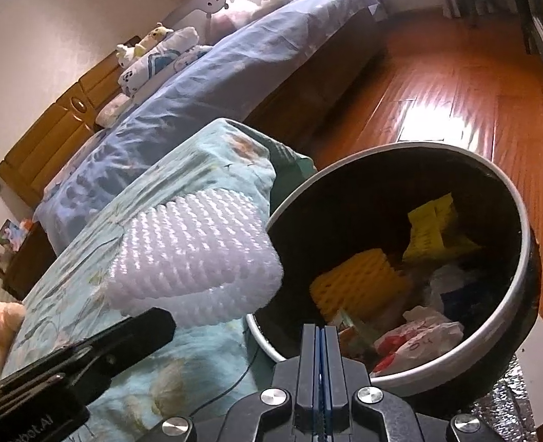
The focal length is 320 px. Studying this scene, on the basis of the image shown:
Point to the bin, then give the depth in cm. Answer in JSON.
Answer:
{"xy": [521, 228], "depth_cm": 13.4}

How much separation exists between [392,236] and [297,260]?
0.097 m

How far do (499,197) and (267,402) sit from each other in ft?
0.639

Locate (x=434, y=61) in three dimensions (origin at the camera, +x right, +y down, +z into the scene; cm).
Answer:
(77.6, -82.3, 128.8)

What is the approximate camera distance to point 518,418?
20.9 cm

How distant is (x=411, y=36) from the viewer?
166.2 centimetres

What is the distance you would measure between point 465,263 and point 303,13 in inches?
49.73

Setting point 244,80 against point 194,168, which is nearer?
point 194,168

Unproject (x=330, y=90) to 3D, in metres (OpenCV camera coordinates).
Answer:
(0.239, -0.565, 1.267)

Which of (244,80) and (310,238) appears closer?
(310,238)

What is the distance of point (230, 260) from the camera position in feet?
0.407

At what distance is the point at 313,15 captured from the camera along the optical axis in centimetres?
111.7

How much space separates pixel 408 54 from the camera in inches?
58.34

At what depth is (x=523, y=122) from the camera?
0.737m

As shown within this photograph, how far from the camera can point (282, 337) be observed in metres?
0.216

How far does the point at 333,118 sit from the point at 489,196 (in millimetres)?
1227

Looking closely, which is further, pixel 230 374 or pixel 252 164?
pixel 252 164

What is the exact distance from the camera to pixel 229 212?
14.5cm
